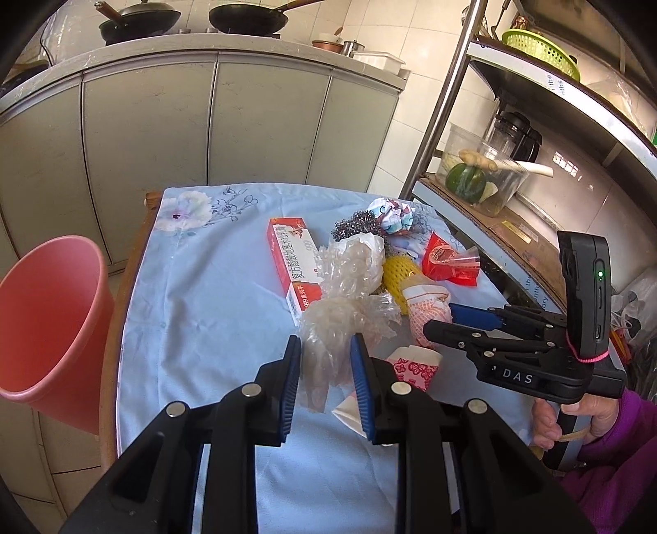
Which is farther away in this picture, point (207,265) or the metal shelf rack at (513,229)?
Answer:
The metal shelf rack at (513,229).
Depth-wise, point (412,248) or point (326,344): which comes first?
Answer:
Point (326,344).
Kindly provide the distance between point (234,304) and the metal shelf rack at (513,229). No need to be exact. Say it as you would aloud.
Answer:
Sixty-three centimetres.
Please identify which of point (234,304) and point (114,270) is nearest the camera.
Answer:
Point (234,304).
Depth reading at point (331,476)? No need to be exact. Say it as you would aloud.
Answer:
Thirteen centimetres.
